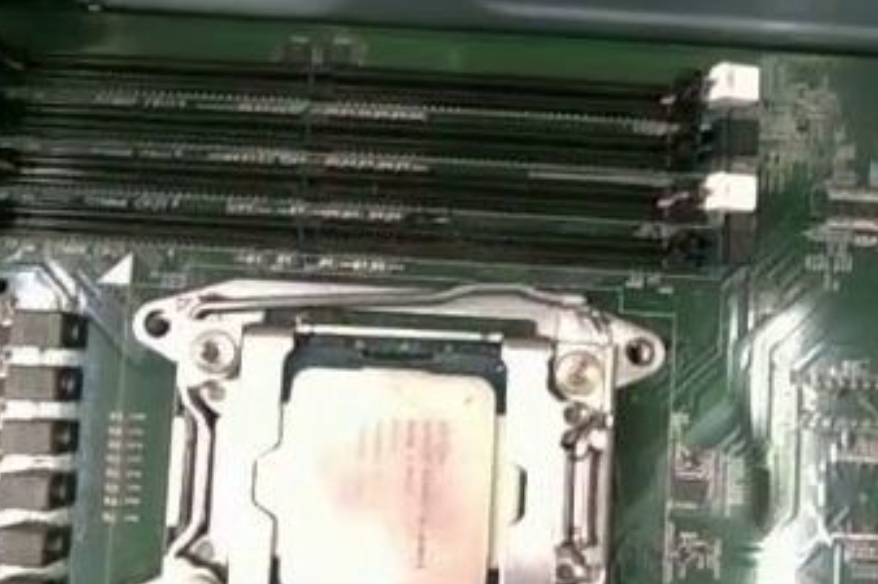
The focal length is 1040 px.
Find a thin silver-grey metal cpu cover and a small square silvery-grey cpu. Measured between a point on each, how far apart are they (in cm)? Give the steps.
Thin silver-grey metal cpu cover: pixel (583, 478), depth ≈ 19.4 cm
Small square silvery-grey cpu: pixel (401, 484), depth ≈ 19.1 cm
Offset in the image plane ≈ 3.4 cm
Depth offset = 19.4 − 19.1 = 0.3 cm
Distance = √(offset in the image plane² + depth offset²) = √(3.4² + 0.3²) = 3.4 cm
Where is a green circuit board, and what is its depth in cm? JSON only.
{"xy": [837, 426], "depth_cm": 20.1}
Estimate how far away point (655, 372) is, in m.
0.202
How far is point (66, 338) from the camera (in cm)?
19.7
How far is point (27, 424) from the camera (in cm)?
19.3
